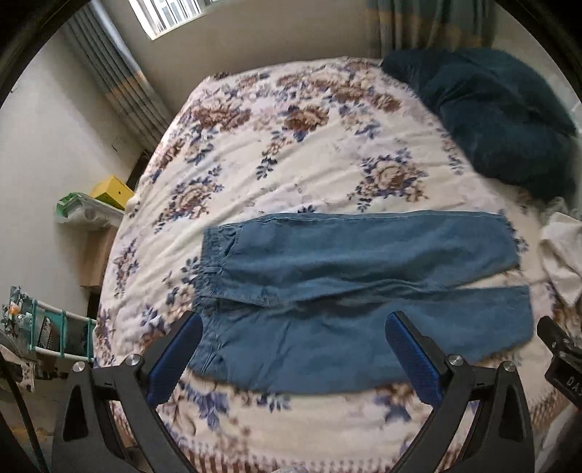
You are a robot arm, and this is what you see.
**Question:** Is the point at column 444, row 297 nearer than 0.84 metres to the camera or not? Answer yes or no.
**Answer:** Yes

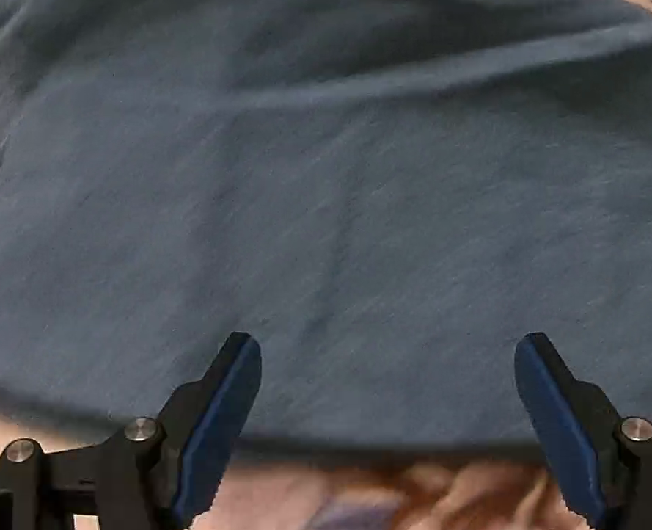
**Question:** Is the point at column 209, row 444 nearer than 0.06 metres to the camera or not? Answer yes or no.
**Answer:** No

